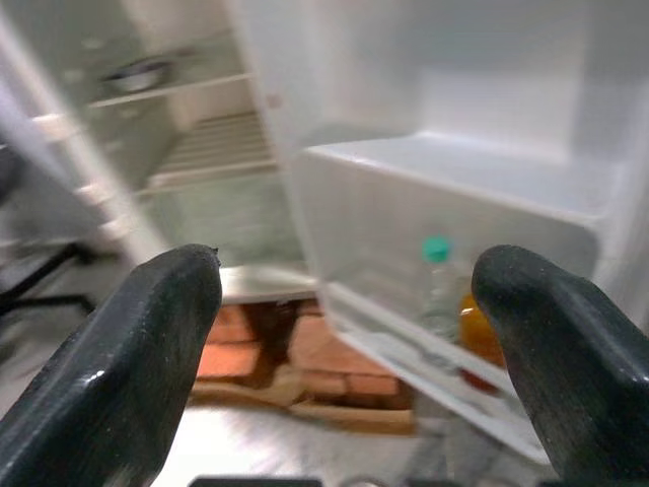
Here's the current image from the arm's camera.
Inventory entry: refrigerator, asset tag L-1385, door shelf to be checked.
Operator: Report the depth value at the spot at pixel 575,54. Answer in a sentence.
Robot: The spot at pixel 575,54 appears at a camera distance of 0.286 meters.
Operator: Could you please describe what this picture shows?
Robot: A robot's or hand-held gripper's two dark fingers are in front of an open refrigerator, with bottles in the lower door shelf, wire and glass-like shelves inside, and reddish bricks on the floor beneath it.
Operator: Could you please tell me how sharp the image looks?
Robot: The image is rather soft and blurry, especially in the background.
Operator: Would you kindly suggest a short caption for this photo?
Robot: A gripper reaching toward an open refrigerator door.
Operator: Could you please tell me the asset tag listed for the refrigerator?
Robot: L-1385
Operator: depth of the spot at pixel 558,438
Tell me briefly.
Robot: The depth of the spot at pixel 558,438 is 0.074 meters.
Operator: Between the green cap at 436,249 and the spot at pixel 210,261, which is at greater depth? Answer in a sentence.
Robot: Comparing the spot at pixel 210,261 and the green cap at 436,249, the more distant object is the green cap at 436,249.
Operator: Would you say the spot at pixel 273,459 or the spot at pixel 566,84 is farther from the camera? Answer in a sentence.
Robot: Between the spot at pixel 273,459 and the spot at pixel 566,84, the object deeper in the scene is the spot at pixel 273,459.
